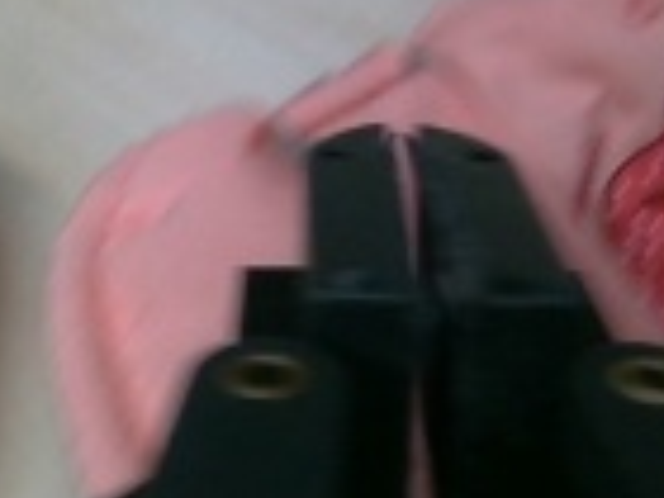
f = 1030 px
**Question:** Estimate depth: point 656,315. Give it in cm.
**Answer:** ~11.4 cm

**Question:** What is the depth value of point 462,438, in cm?
**Answer:** ~7.8 cm

**Question:** How far apart are point 462,438 and point 230,424 in real space, point to point, in cm?
**Answer:** ~1.9 cm

**Question:** Please give distance of point 656,315 from point 21,149. Give it in cm.
**Answer:** ~12.9 cm

**Question:** Point 21,149: less than 15 cm from camera?
**Answer:** no

